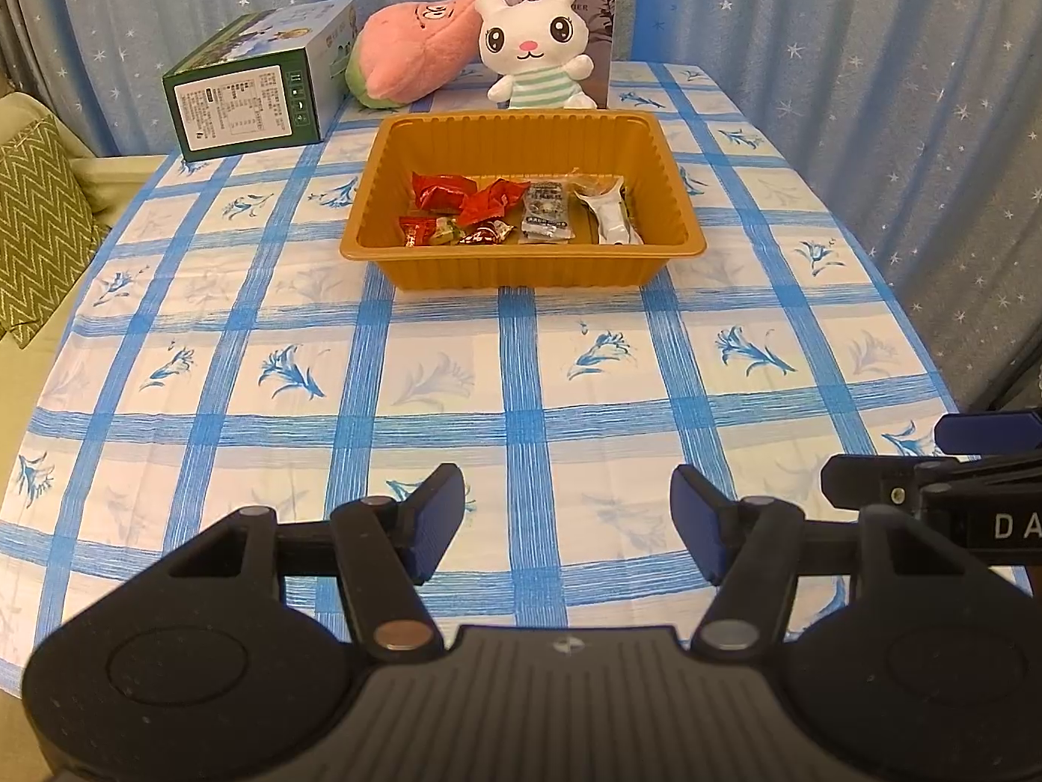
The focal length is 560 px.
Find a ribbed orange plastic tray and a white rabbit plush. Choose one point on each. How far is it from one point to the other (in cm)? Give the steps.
Ribbed orange plastic tray: pixel (484, 147), depth ≈ 53.2 cm
White rabbit plush: pixel (534, 43), depth ≈ 54.5 cm
Gap in the image plane ≈ 13.8 cm
Depth gap = 54.5 - 53.2 = 1.3 cm
Straight-line distance = sqrt(gap in the image plane^2 + depth gap^2) = sqrt(13.8^2 + 1.3^2) = 13.9 cm
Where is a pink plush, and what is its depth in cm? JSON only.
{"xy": [414, 46], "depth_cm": 59.9}
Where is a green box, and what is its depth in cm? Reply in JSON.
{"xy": [264, 84], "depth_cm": 53.3}
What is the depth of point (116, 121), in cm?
97.4
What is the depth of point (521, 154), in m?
0.540
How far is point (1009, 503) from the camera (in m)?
0.095
